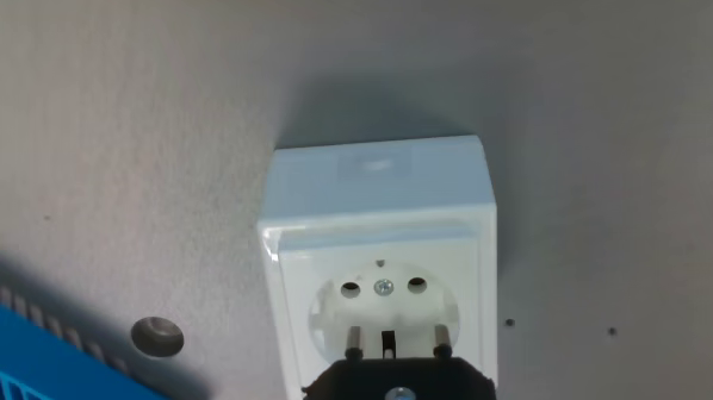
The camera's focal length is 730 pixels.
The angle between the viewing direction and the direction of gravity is 27 degrees.
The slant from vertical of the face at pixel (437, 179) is 5 degrees.
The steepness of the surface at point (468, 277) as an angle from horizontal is 6 degrees.
